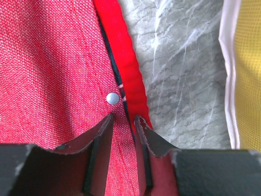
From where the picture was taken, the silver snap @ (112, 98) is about 14.1 centimeters away.
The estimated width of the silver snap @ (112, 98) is 1.2 centimeters.
